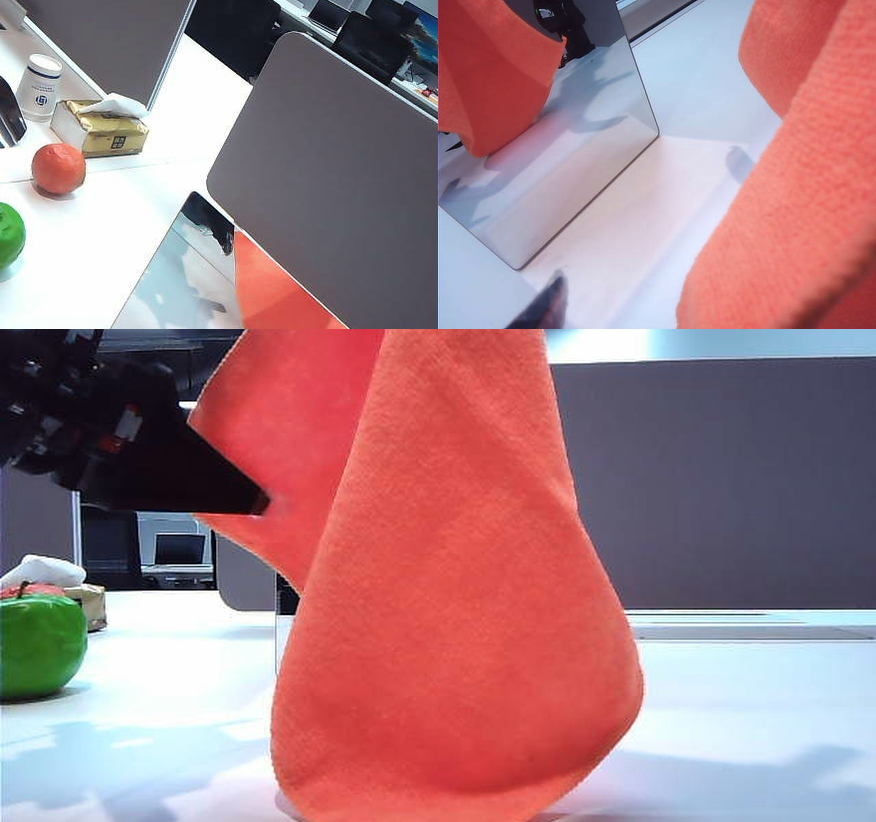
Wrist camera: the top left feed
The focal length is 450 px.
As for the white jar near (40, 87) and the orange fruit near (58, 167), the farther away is the white jar.
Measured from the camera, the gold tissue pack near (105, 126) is 77.2 cm away.
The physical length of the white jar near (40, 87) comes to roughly 11.3 cm.
